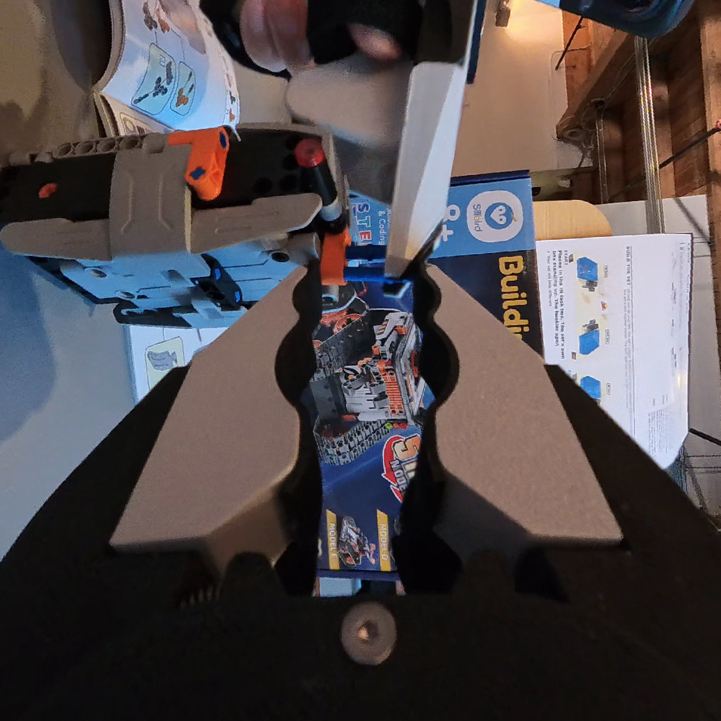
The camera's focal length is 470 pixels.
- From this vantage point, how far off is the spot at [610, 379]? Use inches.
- Somewhere near 20.5 in.
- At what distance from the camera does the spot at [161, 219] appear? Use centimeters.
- Its depth is about 13.3 cm.
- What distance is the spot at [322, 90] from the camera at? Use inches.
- It's 5.7 in away.
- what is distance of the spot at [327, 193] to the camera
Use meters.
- The camera is 0.135 m from the spot at [327, 193].
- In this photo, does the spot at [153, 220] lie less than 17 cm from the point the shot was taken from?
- Yes.
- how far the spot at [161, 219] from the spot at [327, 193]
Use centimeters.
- The distance is about 4.9 cm.
